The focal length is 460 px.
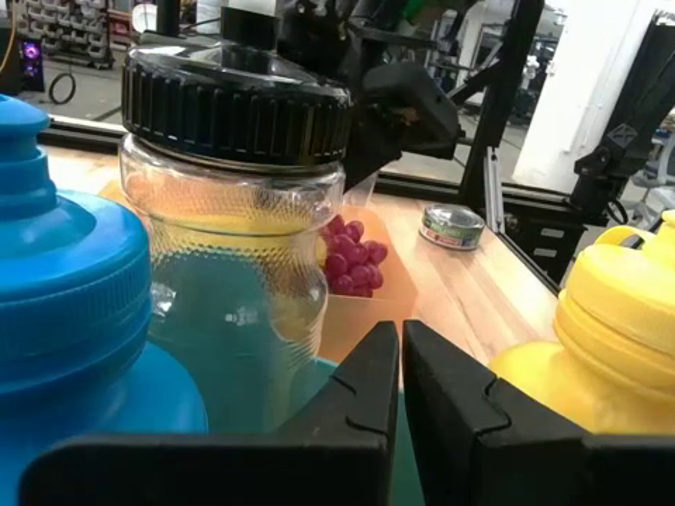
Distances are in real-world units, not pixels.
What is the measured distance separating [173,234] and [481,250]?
1.769 ft

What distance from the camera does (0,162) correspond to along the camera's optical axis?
0.076m

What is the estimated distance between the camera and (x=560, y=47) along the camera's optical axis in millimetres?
4140

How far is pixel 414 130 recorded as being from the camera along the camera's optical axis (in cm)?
29.3

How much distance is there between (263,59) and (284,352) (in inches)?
3.76

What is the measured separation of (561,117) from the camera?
422.9 centimetres

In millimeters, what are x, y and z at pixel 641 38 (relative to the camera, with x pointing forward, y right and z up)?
(4017, 2794, 1969)

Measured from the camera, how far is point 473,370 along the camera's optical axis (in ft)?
0.250

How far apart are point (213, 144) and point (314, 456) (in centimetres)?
10.0

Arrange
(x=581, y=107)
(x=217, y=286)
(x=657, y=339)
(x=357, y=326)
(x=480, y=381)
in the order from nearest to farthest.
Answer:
1. (x=480, y=381)
2. (x=657, y=339)
3. (x=217, y=286)
4. (x=357, y=326)
5. (x=581, y=107)

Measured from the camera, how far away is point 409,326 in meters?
0.101

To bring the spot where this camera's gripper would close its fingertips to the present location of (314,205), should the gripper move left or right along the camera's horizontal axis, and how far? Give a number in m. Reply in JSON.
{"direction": "left", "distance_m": 0.023}

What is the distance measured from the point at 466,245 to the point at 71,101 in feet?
15.695

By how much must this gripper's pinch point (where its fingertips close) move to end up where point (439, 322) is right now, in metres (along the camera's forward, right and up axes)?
(0.323, 0.083, -0.047)

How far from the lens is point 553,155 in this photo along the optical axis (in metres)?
4.339

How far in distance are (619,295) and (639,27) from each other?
5028 mm

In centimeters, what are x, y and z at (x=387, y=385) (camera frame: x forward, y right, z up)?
(7.1, 0.8, -2.1)

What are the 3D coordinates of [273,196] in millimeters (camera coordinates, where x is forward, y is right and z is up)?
(132, -18, 16)

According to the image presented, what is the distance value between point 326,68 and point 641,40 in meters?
5.004

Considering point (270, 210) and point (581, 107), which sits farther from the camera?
point (581, 107)

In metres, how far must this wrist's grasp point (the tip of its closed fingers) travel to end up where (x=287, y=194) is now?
0.054

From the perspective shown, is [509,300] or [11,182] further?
[509,300]

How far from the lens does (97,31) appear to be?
17.179 ft

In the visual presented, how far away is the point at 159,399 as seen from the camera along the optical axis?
10.9 cm

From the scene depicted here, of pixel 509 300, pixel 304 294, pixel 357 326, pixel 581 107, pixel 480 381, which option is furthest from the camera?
pixel 581 107

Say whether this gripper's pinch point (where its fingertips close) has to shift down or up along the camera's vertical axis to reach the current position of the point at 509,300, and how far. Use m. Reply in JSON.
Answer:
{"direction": "down", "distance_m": 0.032}

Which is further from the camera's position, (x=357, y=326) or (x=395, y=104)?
(x=357, y=326)
